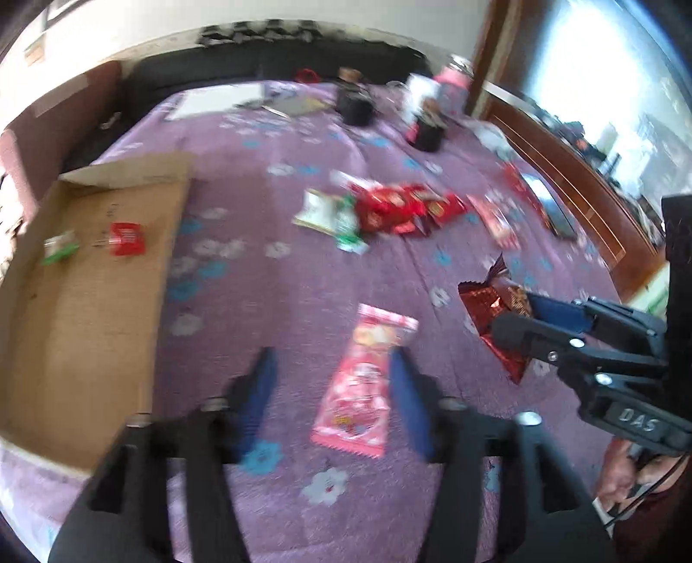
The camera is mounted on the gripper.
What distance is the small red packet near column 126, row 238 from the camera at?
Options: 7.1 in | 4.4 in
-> 7.1 in
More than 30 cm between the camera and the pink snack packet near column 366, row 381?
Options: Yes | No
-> No
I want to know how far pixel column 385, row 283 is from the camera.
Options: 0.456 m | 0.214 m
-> 0.214 m
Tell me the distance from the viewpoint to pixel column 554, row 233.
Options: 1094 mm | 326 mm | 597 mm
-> 326 mm
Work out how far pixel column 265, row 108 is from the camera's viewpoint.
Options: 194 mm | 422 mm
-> 422 mm
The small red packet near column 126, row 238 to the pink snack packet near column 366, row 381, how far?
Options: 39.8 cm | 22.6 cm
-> 22.6 cm
